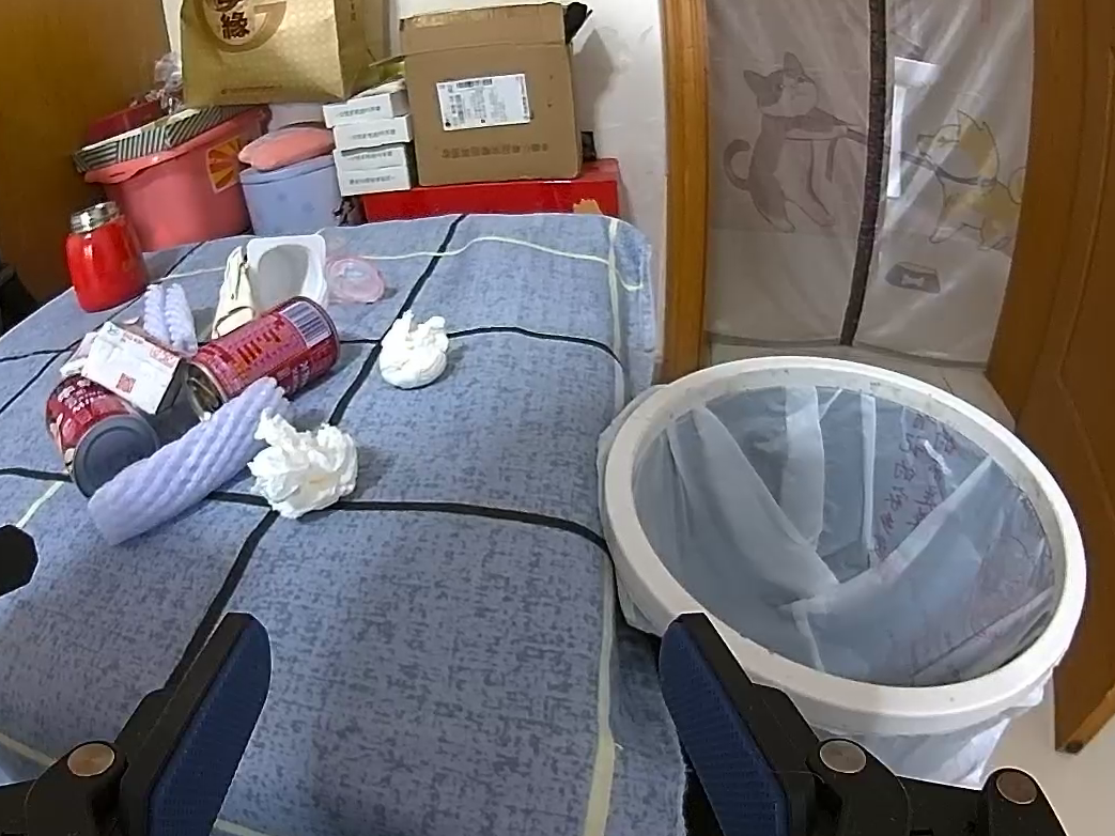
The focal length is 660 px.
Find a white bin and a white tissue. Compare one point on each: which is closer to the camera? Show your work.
White bin: pixel (883, 557), depth ≈ 36.2 cm
White tissue: pixel (307, 469), depth ≈ 27.6 cm
Compare the depths: 27.6 < 36.2
Closer: white tissue
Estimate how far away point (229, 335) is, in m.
0.354
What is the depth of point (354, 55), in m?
0.857
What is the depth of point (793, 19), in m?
0.954
